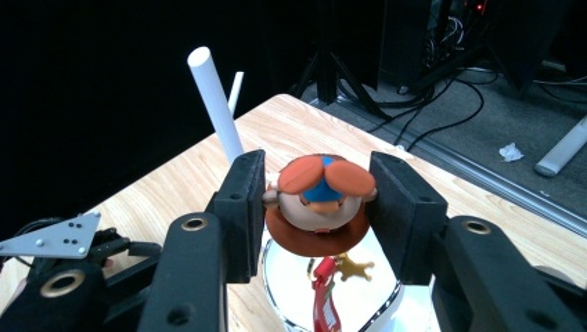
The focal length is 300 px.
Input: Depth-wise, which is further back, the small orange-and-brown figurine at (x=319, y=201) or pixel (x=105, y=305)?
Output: small orange-and-brown figurine at (x=319, y=201)
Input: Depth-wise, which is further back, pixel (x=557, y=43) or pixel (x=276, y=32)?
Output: pixel (x=557, y=43)
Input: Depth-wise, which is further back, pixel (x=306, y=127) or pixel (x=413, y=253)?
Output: pixel (x=306, y=127)
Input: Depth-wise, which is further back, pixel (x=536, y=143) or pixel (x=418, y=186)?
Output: pixel (x=536, y=143)
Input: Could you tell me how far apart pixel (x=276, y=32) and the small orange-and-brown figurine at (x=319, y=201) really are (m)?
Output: 1.434
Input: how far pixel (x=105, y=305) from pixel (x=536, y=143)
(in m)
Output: 1.628
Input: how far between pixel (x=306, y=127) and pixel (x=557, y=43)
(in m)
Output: 1.863
